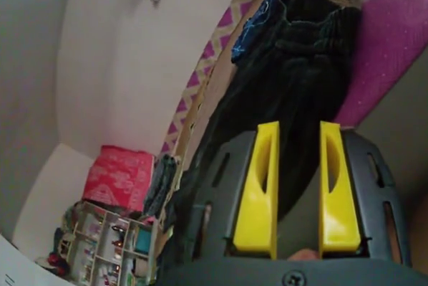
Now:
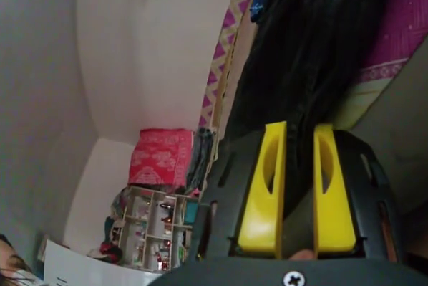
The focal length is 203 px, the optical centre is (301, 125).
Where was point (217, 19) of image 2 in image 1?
[197, 48]
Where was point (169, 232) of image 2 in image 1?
[119, 257]
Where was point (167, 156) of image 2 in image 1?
[125, 178]
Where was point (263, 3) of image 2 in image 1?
[245, 47]
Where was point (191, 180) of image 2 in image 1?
[149, 207]
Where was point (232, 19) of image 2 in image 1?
[212, 51]
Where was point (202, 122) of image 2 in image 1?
[165, 148]
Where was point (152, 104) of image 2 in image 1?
[118, 120]
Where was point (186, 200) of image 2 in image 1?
[139, 226]
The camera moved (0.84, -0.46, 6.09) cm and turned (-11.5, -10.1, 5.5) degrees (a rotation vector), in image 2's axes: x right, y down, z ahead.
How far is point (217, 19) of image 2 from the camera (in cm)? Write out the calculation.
In image 1: (197, 48)
Lens distortion: too large to triangulate
Depth ≈ 211.2 cm
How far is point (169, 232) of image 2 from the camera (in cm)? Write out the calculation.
In image 1: (119, 257)
Lens distortion: too large to triangulate
Depth ≈ 257.2 cm
